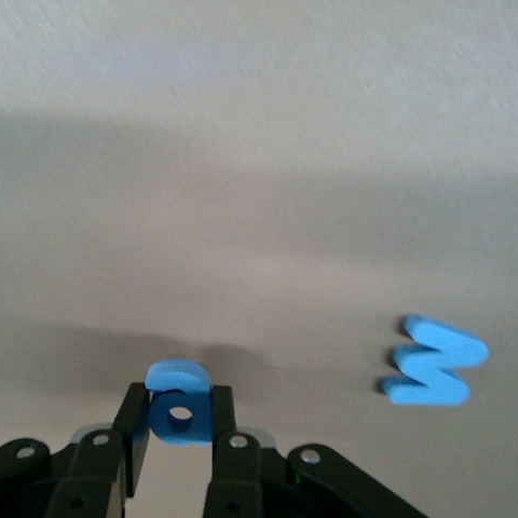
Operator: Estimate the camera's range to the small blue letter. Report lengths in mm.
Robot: 148 mm.
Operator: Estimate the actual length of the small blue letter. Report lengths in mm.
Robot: 30 mm.
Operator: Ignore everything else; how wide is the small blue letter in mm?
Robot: 21 mm.
